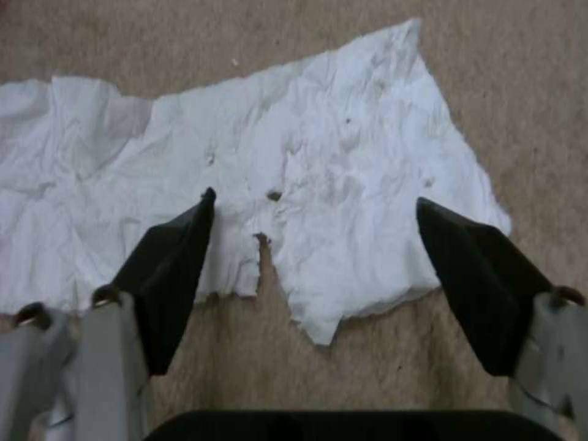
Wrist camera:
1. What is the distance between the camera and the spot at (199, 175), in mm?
154
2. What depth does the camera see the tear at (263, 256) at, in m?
0.148
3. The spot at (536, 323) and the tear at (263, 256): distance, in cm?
10.6
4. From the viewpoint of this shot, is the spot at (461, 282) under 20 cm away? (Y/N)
Y
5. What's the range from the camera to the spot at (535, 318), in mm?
78
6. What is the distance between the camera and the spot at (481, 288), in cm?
9.3
